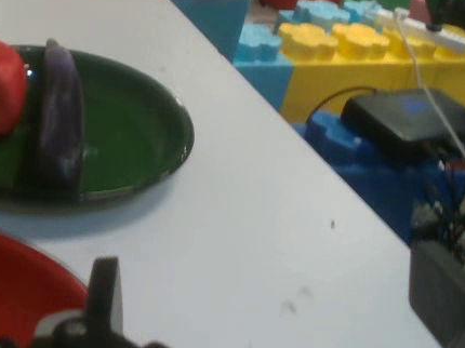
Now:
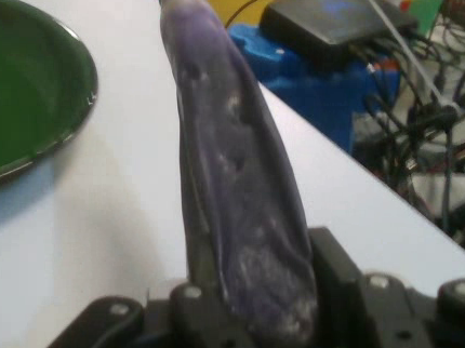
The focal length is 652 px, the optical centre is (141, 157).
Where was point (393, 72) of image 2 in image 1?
[462, 173]
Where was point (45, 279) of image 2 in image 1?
[141, 266]
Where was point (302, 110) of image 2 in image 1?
[373, 196]
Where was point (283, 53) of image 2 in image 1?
[360, 143]
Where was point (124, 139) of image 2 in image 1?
[208, 184]
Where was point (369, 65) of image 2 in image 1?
[440, 163]
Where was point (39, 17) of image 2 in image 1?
[156, 88]
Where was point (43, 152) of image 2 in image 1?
[151, 181]
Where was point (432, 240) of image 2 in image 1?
hidden
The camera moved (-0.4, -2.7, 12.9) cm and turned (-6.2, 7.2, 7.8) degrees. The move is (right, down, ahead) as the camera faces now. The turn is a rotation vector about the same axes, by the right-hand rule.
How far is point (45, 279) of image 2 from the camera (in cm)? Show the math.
Match in image 1: (141, 266)
Lens distortion: small
Without the rotation = (141, 266) rotated by (6.2, -7.2, -7.8) degrees = (69, 200)
Disparity in y = 200 − 279 = -79 px
Pixels from centre = 200 − 157 = 43 px
Depth = (focal length × move down − pixels from centre × move ahead) / disparity = (652 × (-2.7) − 43 × 12.9) / (-79) = (-1760.4 − 554.7) / (-79) = -2315.1 / (-79) = 29.3 cm
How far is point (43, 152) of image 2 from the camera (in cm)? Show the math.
Match in image 1: (151, 181)
Lens distortion: small
Without the rotation = (151, 181) rotated by (6.2, -7.2, -7.8) degrees = (67, 114)
Disparity in y = 114 − 152 = -38 px
Pixels from centre = 114 − 157 = -43 px
Depth = (focal length × move down − pixels from centre × move ahead) / disparity = (652 × (-2.7) − (-43) × 12.9) / (-38) = (-1760.4 − (-554.7)) / (-38) = -1205.7 / (-38) = 31.7 cm
